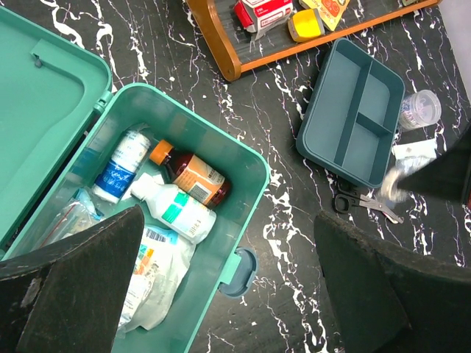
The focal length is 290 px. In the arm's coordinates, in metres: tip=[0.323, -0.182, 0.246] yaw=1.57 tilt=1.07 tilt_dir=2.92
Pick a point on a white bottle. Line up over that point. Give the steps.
White bottle: at (171, 205)
Going straight down, the gripper lands at: (169, 219)
Gap right in the image ≈ 0.001 m
Gap up in the image ≈ 0.015 m
Image right, in the arm's axes = (cos(yaw), sin(yaw)) = (cos(1.57), sin(1.57)) = (0.001, 1.000)
Image up, in the arm's axes = (-sin(yaw), cos(yaw)) = (-1.000, 0.001)
Move = gap right · image right + gap up · image up = 0.001 · (0.001, 1.000) + 0.015 · (-1.000, 0.001) = (-0.015, 0.001) m
New position = tip + move = (0.323, -0.182) + (-0.015, 0.001) = (0.308, -0.181) m
Length of the move = √((-0.015)² + 0.001²) = 0.015 m
Lined up to begin with (within 0.02 m)? 0.015 < 0.02, so yes
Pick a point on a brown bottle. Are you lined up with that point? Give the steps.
Brown bottle: at (188, 172)
Going straight down, the gripper lands at: (169, 219)
Gap right in the image ≈ 0.020 m
Gap up in the image ≈ 0.053 m
Image right, in the arm's axes = (cos(yaw), sin(yaw)) = (cos(1.57), sin(1.57)) = (0.001, 1.000)
Image up, in the arm's axes = (-sin(yaw), cos(yaw)) = (-1.000, 0.001)
Move = gap right · image right + gap up · image up = 0.020 · (0.001, 1.000) + 0.053 · (-1.000, 0.001) = (-0.053, 0.020) m
New position = tip + move = (0.323, -0.182) + (-0.053, 0.020) = (0.270, -0.162) m
Length of the move = √((-0.053)² + 0.020²) = 0.057 m
Lined up (within 0.02 m)? 0.057 ≥ 0.02, so no
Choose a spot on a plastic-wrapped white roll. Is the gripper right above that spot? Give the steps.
Plastic-wrapped white roll: at (112, 183)
Going straight down, the gripper lands at: (169, 219)
Gap right in the image ≈ -0.061 m
Gap up in the image ≈ 0.038 m
Image right, in the arm's axes = (cos(yaw), sin(yaw)) = (cos(1.57), sin(1.57)) = (0.001, 1.000)
Image up, in the arm's axes = (-sin(yaw), cos(yaw)) = (-1.000, 0.001)
Move = gap right · image right + gap up · image up = -0.061 · (0.001, 1.000) + 0.038 · (-1.000, 0.001) = (-0.038, -0.061) m
New position = tip + move = (0.323, -0.182) + (-0.038, -0.061) = (0.285, -0.243) m
Length of the move = √((-0.038)² + (-0.061)²) = 0.072 m
Lined up (within 0.02 m)? 0.072 ≥ 0.02, so no
